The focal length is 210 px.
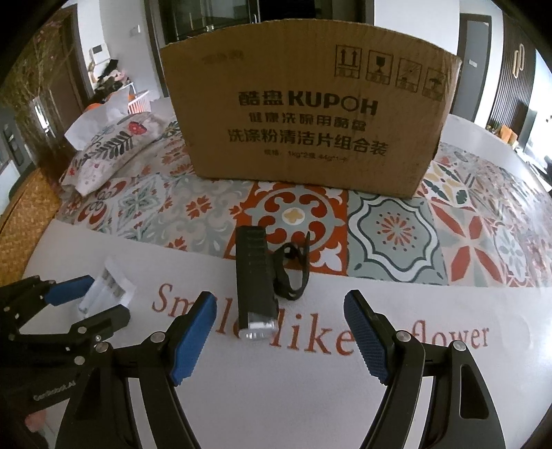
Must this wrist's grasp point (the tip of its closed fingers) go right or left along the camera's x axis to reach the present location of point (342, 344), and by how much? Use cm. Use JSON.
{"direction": "right", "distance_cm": 3.8}

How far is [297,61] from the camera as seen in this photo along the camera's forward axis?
0.104 meters

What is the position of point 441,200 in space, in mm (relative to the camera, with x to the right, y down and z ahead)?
(181, -42, 185)

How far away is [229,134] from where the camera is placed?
0.541 ft

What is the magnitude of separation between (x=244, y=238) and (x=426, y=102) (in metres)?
0.162

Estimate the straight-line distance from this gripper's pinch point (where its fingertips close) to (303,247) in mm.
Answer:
45

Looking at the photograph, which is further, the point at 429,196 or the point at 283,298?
the point at 429,196

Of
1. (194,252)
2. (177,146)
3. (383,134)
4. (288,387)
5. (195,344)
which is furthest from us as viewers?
(177,146)

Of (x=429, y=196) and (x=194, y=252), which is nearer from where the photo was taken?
(x=194, y=252)

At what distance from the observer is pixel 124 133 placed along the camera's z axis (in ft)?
0.809

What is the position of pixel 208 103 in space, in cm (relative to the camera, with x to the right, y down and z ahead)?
(-5.7, -10.9, 14.1)

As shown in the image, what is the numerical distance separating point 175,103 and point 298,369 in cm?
22.2

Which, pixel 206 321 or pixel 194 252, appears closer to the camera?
pixel 206 321

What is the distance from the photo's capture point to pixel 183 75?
0.390ft

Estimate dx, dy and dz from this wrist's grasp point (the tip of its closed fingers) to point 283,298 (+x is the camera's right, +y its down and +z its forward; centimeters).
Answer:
(0.2, 0.4, 0.7)

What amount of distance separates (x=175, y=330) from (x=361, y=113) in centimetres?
17.2

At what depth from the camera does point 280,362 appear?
112 millimetres

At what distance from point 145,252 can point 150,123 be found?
0.265 meters

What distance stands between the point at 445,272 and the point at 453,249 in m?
0.030

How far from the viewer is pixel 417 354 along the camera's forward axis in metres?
0.056

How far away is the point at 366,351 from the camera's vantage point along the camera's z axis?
0.078 metres

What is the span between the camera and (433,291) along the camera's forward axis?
128mm

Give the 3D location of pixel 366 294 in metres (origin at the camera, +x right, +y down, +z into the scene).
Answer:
(0.059, 0.039, 0.133)

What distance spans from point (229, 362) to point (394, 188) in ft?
0.638

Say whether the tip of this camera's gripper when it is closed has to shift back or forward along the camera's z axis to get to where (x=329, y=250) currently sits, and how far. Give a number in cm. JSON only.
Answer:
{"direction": "forward", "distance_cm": 2.7}

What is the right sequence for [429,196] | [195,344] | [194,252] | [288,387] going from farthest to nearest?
[429,196]
[194,252]
[288,387]
[195,344]

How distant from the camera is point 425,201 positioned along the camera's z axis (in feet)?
0.597
